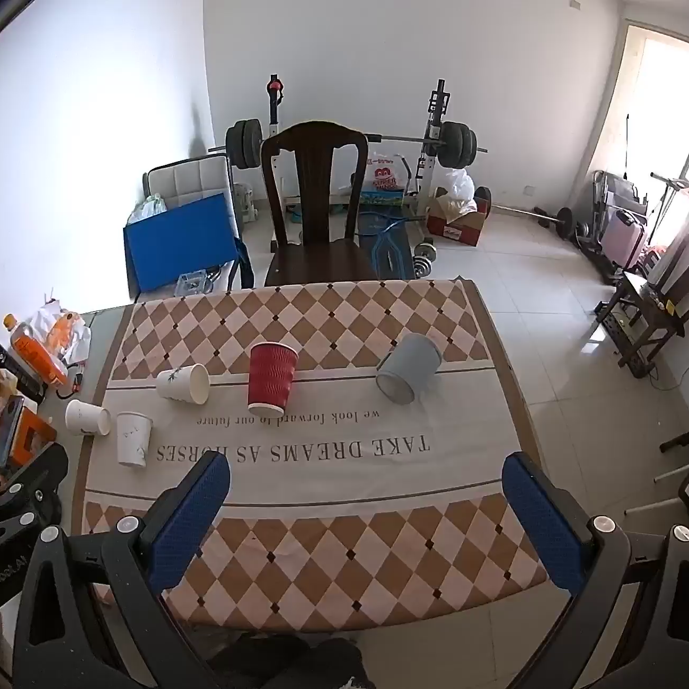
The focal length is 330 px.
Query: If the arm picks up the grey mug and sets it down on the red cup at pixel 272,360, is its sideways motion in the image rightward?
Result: no
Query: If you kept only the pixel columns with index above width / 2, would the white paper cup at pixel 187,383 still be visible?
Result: no
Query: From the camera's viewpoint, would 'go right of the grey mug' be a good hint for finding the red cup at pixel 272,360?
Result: no
